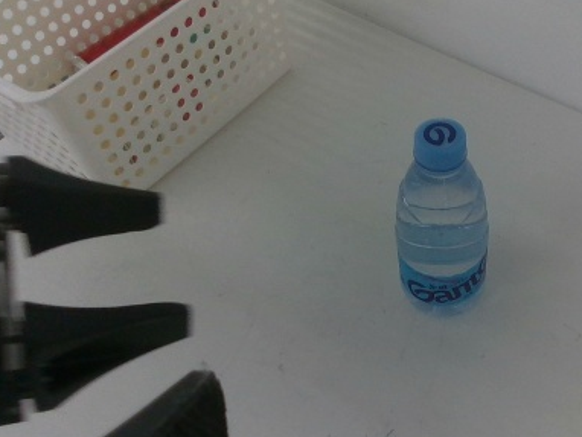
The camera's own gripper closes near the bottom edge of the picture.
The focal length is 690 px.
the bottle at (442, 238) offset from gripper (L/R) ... 0.9 inches to the right
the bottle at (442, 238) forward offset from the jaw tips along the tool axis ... 12.7 inches
